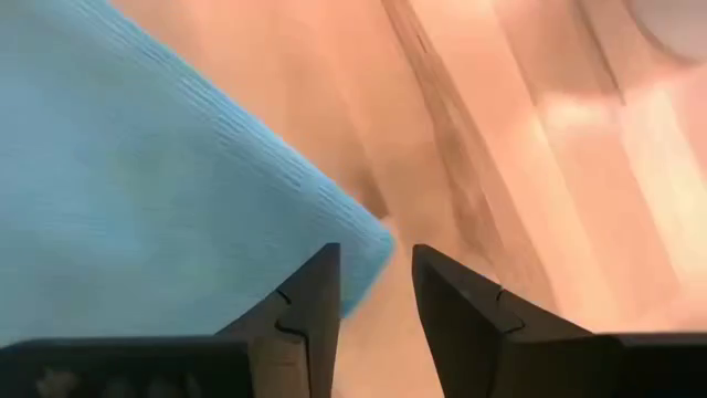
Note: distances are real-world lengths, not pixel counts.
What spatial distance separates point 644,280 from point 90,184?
24.7cm

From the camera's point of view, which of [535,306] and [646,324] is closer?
[535,306]

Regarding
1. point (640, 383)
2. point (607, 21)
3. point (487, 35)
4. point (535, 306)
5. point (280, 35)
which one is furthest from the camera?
point (607, 21)

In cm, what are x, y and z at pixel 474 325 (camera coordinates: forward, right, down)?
(6.7, 2.3, 2.4)

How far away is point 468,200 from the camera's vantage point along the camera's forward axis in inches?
6.17

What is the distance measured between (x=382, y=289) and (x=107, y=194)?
4.08 inches

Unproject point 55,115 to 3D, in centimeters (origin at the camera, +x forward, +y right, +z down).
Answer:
(11.6, -9.7, -2.8)

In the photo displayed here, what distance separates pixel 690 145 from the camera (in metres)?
0.198

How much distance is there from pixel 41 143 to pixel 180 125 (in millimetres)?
43

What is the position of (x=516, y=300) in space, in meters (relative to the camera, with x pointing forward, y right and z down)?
(0.071, 0.033, 0.020)

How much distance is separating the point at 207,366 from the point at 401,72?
14.3 centimetres

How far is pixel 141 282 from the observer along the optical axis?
119mm

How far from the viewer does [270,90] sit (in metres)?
0.138

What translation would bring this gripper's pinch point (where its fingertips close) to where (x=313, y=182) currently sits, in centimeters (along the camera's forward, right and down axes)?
(2.0, -2.4, -2.5)

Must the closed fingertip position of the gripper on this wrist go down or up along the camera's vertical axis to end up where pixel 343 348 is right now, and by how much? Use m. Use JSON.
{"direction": "down", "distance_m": 0.038}

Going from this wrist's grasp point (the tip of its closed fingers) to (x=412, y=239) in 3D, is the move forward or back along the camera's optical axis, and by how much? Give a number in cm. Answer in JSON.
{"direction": "forward", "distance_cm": 3.9}

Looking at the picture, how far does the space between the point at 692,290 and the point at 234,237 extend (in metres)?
0.231

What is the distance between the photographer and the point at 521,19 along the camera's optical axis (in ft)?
0.575

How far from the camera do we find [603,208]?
17.7 cm

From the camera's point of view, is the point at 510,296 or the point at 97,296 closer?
the point at 510,296

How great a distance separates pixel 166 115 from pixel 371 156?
7.7 cm

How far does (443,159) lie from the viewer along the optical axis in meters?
0.156

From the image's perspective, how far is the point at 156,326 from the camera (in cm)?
11.9

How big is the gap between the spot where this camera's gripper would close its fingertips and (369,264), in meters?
0.023

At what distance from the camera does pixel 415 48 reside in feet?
0.517

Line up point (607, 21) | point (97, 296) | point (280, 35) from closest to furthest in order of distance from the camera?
point (97, 296) → point (280, 35) → point (607, 21)
